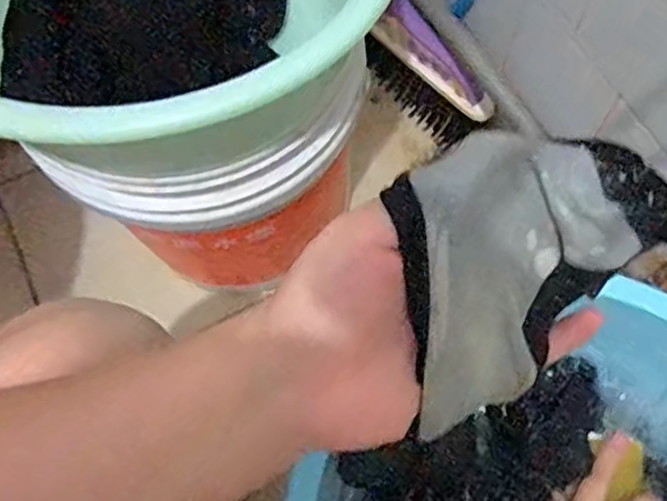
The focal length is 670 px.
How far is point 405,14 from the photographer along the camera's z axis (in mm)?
821

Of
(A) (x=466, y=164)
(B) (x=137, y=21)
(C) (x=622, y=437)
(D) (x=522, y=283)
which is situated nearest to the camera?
(A) (x=466, y=164)

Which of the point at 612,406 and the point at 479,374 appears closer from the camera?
the point at 479,374

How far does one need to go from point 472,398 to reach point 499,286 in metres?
0.046

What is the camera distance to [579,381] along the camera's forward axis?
53.6 centimetres

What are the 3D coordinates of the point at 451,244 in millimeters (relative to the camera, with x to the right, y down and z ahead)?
(42, -2, 234)

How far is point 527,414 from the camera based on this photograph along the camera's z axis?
524mm

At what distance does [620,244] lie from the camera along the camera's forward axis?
0.238m

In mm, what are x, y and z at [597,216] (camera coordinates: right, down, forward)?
(95, -12, 233)

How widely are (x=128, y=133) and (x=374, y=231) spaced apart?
8.35 inches

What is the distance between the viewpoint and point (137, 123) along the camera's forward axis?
38.8 centimetres

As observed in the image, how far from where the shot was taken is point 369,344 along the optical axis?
23.9 cm

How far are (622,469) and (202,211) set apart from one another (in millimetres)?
386

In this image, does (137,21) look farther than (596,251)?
Yes

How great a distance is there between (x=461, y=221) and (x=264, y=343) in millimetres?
80

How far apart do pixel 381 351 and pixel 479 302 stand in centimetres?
4.1

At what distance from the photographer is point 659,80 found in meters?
0.538

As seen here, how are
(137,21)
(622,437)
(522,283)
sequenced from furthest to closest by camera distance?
(137,21) → (622,437) → (522,283)

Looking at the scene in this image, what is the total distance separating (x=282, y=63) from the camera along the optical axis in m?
0.399

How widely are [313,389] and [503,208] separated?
9.3cm

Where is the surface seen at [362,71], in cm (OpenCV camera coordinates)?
(2.6, -15.7, 58.3)

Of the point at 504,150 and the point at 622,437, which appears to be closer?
the point at 504,150

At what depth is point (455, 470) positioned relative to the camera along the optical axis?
50.3 cm
